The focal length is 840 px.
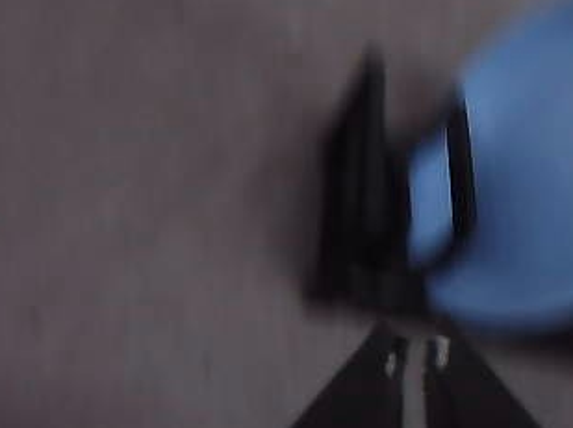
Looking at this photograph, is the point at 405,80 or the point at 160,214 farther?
the point at 405,80

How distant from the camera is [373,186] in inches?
15.82

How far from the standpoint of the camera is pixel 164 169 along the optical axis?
0.47 metres

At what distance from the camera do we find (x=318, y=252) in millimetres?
468

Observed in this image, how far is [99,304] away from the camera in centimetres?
40.7

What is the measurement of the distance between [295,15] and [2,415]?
0.35 m

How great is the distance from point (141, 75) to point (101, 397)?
21.1 cm

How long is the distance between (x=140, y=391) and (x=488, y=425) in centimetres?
31.0

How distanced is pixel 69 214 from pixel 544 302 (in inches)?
9.23

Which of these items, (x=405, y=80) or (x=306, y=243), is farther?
(x=405, y=80)

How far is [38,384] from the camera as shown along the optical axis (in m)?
0.38

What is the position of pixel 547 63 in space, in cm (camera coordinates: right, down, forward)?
(14.8, -8.5, 46.0)

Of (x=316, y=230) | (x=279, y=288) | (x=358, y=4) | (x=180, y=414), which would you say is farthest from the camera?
(x=358, y=4)

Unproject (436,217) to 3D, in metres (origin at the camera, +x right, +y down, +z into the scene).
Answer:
(0.085, 0.003, 0.474)

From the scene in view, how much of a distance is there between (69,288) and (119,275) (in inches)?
0.92

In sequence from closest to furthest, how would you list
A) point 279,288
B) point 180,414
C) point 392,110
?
point 180,414, point 279,288, point 392,110

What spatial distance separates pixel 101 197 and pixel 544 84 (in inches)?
9.74

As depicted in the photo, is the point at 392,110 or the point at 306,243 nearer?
the point at 306,243

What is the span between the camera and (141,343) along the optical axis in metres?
0.40

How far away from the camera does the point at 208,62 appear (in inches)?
21.41

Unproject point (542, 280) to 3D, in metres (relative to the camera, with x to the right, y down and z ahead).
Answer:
(0.124, 0.033, 0.403)

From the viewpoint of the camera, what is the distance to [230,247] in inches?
17.78

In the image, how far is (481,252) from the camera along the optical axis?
0.45 meters
